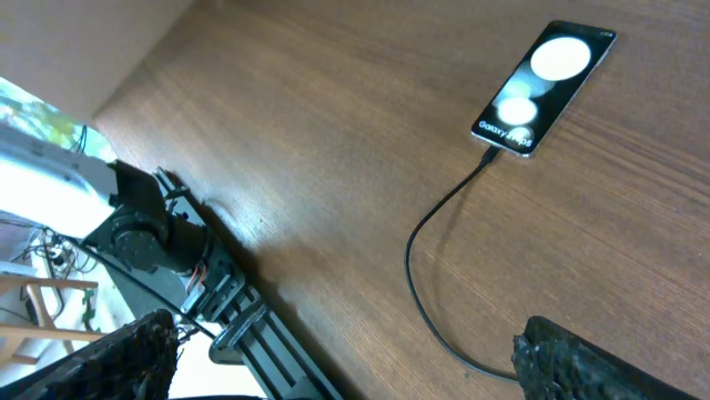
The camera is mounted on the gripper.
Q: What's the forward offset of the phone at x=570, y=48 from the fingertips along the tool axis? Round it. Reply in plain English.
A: The forward offset of the phone at x=570, y=48 from the gripper's fingertips along the approach axis is 36 centimetres.
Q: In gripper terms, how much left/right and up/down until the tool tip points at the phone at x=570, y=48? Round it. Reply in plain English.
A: To center the phone at x=570, y=48 on the tool axis, the gripper moves 24 centimetres right and 6 centimetres up.
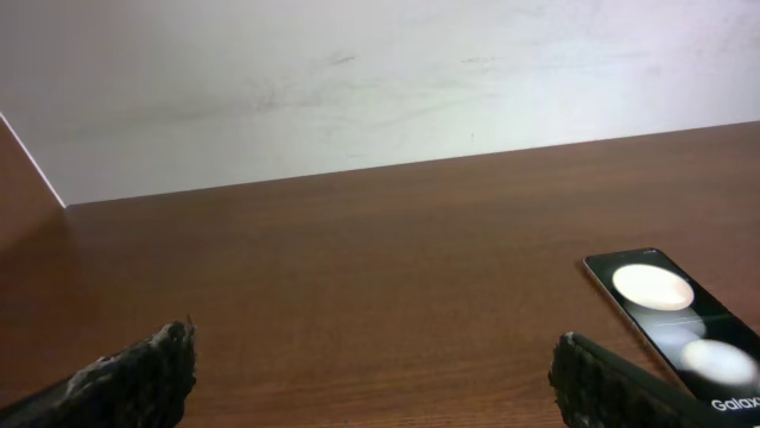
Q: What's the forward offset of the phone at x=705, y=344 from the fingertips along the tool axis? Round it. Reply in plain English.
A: The forward offset of the phone at x=705, y=344 from the gripper's fingertips along the approach axis is 14 centimetres.
